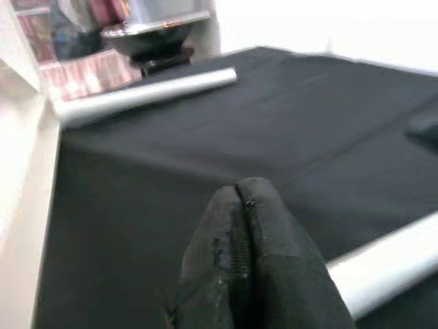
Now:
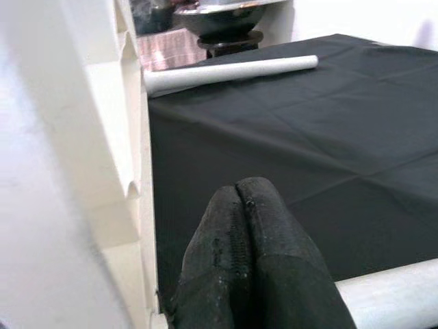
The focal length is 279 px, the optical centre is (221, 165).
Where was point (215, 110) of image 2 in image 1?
[131, 137]
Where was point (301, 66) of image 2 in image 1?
[220, 83]
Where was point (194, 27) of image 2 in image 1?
[122, 48]
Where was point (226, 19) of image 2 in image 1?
[153, 38]
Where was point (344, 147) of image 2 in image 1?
[249, 164]
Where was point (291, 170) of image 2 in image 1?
[196, 194]
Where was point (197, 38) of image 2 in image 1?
[128, 58]
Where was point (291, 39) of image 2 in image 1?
[221, 52]
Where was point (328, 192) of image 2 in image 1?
hidden
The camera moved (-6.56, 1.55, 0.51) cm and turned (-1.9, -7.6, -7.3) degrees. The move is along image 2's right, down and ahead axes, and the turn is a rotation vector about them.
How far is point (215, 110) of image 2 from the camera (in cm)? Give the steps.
In image 1: (131, 137)
Lens distortion: small
Without the rotation = (131, 137) rotated by (1.9, 7.6, 7.3) degrees = (175, 120)
Disparity in x = 175 - 215 = -40 px
Pixels from centre = 175 - 221 = -46 px
Depth = (focal length * move right - pixels from centre * move ahead) / disparity = (279 * (-6.56) - (-46) * 0.51) / (-40) = (-1830.24 - (-23.46)) / (-40) = -1806.78 / (-40) = 45.2 cm
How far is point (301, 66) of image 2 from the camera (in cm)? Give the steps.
In image 1: (220, 83)
Lens distortion: small
Without the rotation = (220, 83) rotated by (1.9, 7.6, 7.3) degrees = (269, 75)
Disparity in x = 269 - 301 = -32 px
Pixels from centre = 269 - 221 = 48 px
Depth = (focal length * move right - pixels from centre * move ahead) / disparity = (279 * (-6.56) - 48 * 0.51) / (-32) = (-1830.24 - 24.48) / (-32) = -1854.72 / (-32) = 58.0 cm
